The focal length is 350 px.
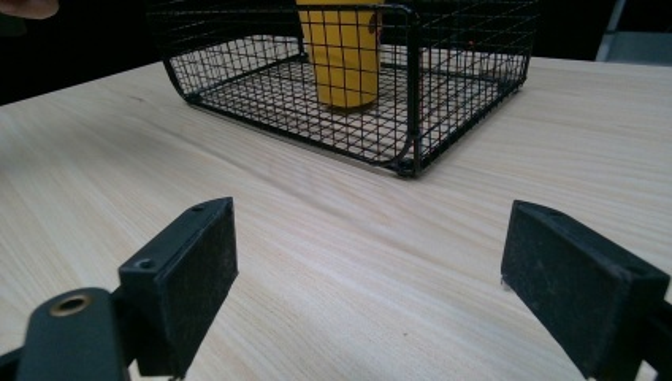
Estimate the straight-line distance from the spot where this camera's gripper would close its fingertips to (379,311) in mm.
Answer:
63

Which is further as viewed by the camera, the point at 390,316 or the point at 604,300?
the point at 390,316

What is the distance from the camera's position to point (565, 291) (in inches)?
2.77

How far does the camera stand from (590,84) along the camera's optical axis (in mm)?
335

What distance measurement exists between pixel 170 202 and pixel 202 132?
115 mm

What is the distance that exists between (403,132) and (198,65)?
403 millimetres

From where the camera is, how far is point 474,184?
22.1cm

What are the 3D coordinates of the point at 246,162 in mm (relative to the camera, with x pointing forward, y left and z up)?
(276, 71, 22)

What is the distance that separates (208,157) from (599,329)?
0.281m

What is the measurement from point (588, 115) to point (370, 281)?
249 mm

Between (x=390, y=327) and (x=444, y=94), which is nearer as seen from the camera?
(x=390, y=327)

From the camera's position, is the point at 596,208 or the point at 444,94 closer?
the point at 596,208

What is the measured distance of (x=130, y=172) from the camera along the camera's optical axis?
283 mm

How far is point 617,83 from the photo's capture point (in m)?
0.334

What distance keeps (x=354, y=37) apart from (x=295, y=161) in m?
0.119

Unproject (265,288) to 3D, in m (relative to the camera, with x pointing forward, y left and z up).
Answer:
(0.170, 0.035, -0.048)

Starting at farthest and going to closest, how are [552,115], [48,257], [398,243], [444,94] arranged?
1. [444,94]
2. [552,115]
3. [48,257]
4. [398,243]

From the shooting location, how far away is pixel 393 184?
230 millimetres

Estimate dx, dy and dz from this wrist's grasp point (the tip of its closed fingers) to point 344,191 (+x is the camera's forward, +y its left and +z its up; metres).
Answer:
(0.118, 0.003, 0.006)

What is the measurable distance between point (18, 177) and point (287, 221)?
0.864 ft

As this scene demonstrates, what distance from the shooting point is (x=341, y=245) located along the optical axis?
18.9cm

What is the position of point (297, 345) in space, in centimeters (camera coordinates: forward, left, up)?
(14.4, 1.6, -6.5)

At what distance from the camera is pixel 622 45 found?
1543mm

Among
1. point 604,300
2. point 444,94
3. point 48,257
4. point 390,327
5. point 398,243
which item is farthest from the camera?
point 444,94

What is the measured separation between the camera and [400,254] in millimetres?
179

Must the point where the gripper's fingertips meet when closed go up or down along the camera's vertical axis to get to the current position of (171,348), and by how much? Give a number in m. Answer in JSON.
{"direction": "down", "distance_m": 0.022}

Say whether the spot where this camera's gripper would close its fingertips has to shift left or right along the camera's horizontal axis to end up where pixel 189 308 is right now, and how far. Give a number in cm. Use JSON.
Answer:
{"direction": "left", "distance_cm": 3.8}
